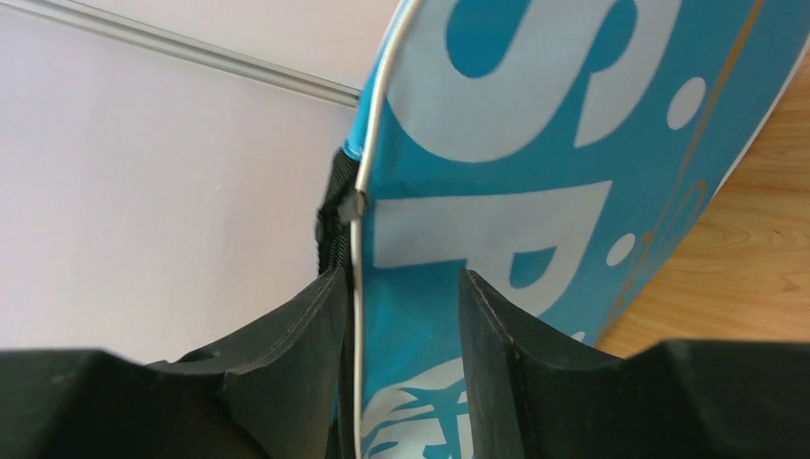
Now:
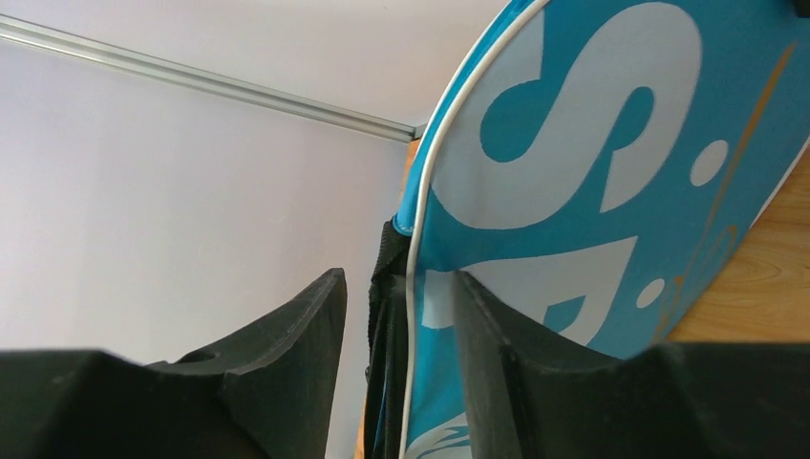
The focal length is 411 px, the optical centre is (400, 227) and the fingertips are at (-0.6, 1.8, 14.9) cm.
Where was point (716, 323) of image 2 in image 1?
[685, 290]
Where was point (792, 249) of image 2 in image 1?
[761, 213]
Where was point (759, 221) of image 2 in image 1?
[729, 183]
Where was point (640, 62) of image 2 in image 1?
out of view
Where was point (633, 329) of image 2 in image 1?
[602, 290]
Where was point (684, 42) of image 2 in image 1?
out of view
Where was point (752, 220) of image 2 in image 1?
[721, 177]
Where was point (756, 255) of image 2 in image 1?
[725, 221]
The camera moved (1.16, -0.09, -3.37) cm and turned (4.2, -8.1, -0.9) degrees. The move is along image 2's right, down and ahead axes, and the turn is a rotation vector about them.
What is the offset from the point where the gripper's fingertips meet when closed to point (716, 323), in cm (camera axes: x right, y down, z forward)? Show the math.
Same point in image 1: (685, 290)
Lens distortion: small
Corrected for the turn = (685, 290) rotated by (-4.2, 8.1, 0.9) degrees = (785, 337)
Shift in x = 785 - 716 = 69 px
Pixels from centre = 785 - 400 = 385 px
Depth = (focal length × move right - pixels from centre × move ahead) / shift = (411 × 1.16 - 385 × (-3.37)) / 69 = (476.76 - (-1297.45)) / 69 = 1774.21 / 69 = 25.7 cm
Right of the camera ≈ 20.0 cm
Down from the camera ≈ 6.1 cm
From the fingertips = (right, down, depth) - fingertips = (20.0, 6.1, 25.7) - (-0.6, 1.8, 14.9) = (20.6, 4.3, 10.8) cm
Is that point where the fingertips would close? no
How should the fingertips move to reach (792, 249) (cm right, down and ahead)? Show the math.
Same point in image 1: (761, 213)
Lens distortion: small
Corrected for the turn = (761, 213) rotated by (-4.2, 8.1, 0.9) degrees = (880, 250)
Shift in x = 880 - 792 = 88 px
Pixels from centre = 880 - 400 = 480 px
Depth = (focal length × move right - pixels from centre × move ahead) / shift = (411 × 1.16 - 480 × (-3.37)) / 88 = (476.76 - (-1617.6)) / 88 = 2094.36 / 88 = 23.8 cm
Right of the camera ≈ 23.0 cm
Down from the camera ≈ 1.3 cm
From the fingertips = (right, down, depth) - fingertips = (23.0, 1.3, 23.8) - (-0.6, 1.8, 14.9) = (23.6, -0.5, 8.9) cm
Is that point where the fingertips would close? no
